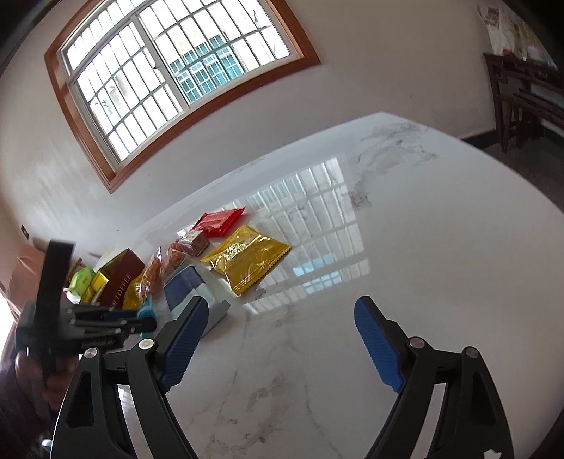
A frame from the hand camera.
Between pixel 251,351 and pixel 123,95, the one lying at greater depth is pixel 123,95.
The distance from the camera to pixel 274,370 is 13.2 cm.
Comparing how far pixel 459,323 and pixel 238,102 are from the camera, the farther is pixel 238,102.
